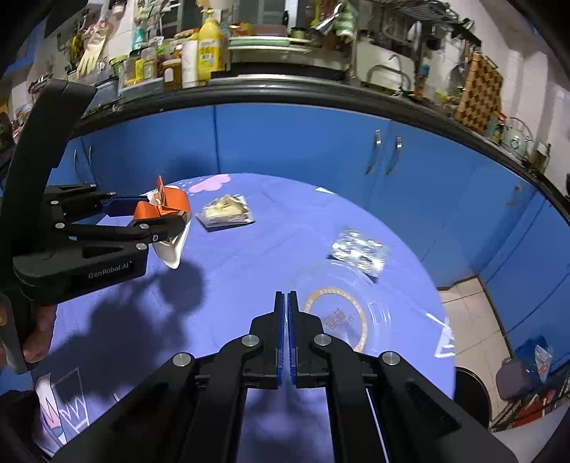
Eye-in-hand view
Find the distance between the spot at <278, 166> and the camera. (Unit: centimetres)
45.7 cm
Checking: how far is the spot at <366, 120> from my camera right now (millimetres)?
384 mm
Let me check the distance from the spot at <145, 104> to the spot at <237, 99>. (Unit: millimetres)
199 mm
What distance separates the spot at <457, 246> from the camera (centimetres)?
72.3 cm
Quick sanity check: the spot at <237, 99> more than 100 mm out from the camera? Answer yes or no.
yes
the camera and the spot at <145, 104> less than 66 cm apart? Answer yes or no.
yes
